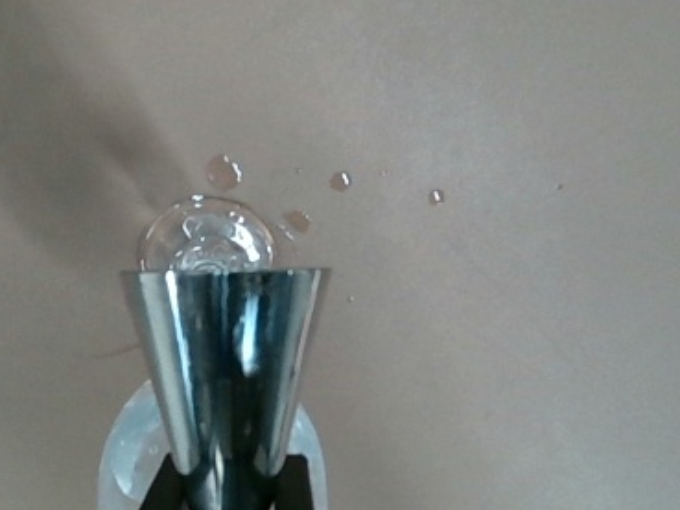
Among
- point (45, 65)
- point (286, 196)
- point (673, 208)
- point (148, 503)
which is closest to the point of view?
point (148, 503)

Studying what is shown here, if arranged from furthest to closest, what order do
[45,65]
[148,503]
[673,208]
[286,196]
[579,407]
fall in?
1. [579,407]
2. [673,208]
3. [286,196]
4. [45,65]
5. [148,503]

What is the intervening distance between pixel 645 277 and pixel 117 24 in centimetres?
31.2

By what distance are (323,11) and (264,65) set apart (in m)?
0.034

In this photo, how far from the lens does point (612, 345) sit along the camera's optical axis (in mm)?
440

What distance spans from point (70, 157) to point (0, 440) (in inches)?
7.49

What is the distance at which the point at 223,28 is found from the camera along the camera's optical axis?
0.993 ft

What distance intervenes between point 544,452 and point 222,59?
33.3cm

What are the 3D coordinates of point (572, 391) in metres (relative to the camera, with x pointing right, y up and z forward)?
(0.143, -0.085, 0.456)

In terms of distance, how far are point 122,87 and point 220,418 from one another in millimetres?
218

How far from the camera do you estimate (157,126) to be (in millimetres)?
320

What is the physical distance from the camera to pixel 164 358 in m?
0.129

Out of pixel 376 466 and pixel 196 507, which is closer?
pixel 196 507

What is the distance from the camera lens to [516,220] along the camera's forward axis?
381 millimetres

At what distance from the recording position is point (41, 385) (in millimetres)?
386

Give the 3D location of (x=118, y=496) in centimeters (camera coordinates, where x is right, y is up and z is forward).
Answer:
(-8.7, -9.5, 27.3)

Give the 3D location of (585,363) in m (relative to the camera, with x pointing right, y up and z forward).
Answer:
(0.147, -0.066, 0.445)

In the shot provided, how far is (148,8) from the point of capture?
0.959ft

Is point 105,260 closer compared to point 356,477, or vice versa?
point 105,260

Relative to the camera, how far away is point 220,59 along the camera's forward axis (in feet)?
1.013

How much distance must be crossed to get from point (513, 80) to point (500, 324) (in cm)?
14.5

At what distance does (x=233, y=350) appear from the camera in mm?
126

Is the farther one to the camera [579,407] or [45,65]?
[579,407]
